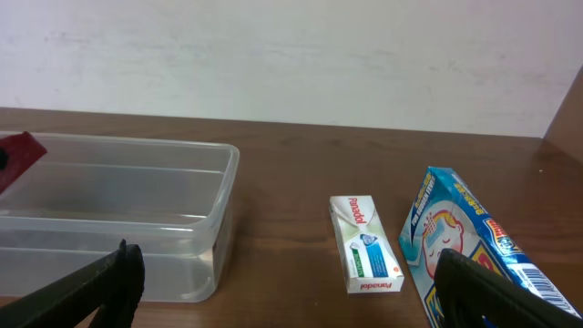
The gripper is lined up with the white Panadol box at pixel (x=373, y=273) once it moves 7.7 cm right and 13.4 cm down.
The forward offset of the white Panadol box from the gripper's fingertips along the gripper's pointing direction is 13.3 cm.
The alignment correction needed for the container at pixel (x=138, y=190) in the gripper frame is 17.4 cm left and 9.9 cm down.
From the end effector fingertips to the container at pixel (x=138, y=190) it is 29.9 cm.
